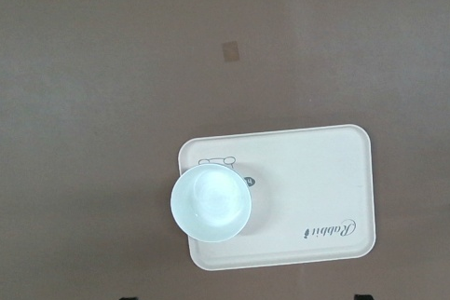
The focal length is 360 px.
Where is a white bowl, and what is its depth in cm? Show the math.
Pixel: (211, 199)
Endpoints: (170, 203), (251, 203)
Span in pixels = 251 - 170 = 81 px
Physical span ≈ 11.9 cm
Distance from the camera = focal length * physical span / span in pixels = 360 * 11.9 / 81 = 52.9 cm
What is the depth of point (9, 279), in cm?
60.7
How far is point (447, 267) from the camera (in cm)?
60.6
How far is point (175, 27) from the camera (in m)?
0.55
